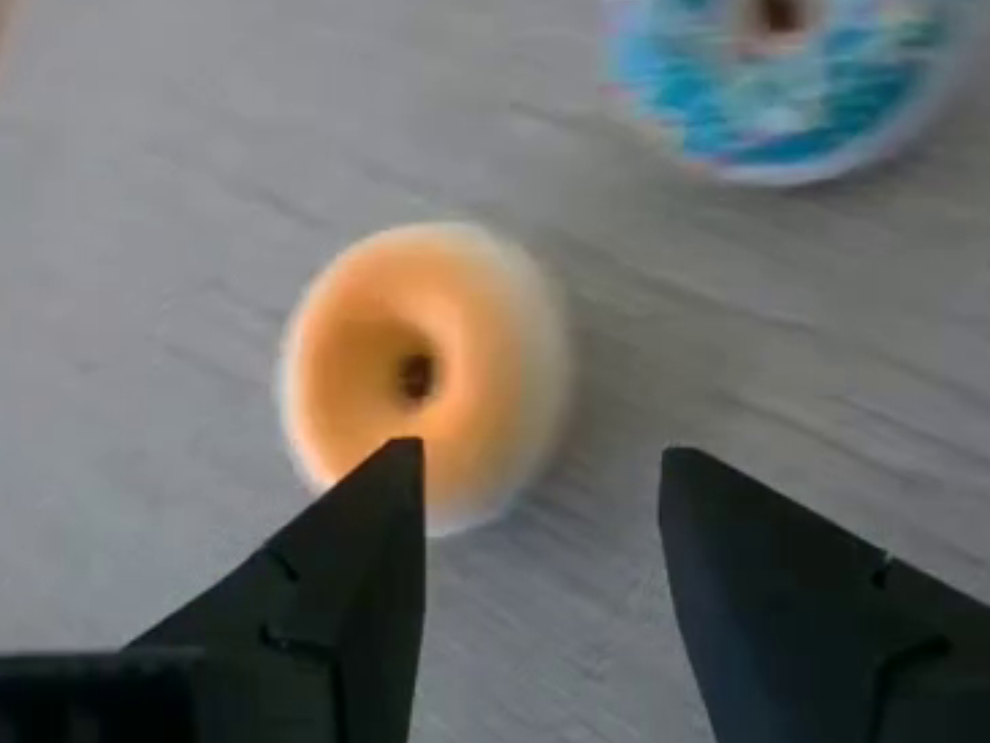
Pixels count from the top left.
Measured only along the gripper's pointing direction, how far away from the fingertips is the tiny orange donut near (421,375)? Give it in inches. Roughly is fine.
1
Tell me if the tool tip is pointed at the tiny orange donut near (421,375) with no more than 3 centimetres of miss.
Yes.
